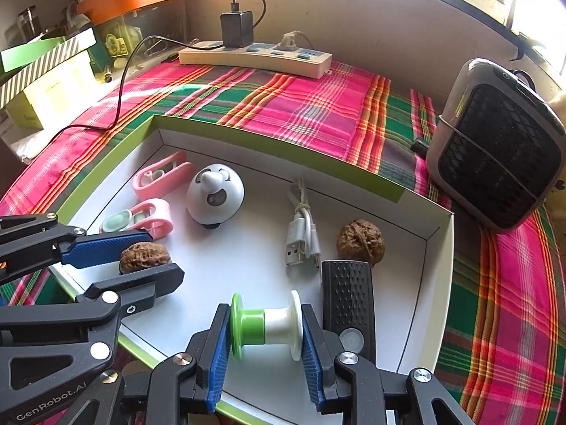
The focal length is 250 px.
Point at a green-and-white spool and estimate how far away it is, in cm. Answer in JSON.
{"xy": [278, 325], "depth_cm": 10.4}
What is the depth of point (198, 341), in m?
0.091
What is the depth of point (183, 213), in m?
0.165
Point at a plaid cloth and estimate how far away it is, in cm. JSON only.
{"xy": [352, 129], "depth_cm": 21.8}
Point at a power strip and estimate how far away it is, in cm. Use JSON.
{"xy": [303, 62], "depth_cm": 26.7}
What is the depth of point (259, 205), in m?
0.167
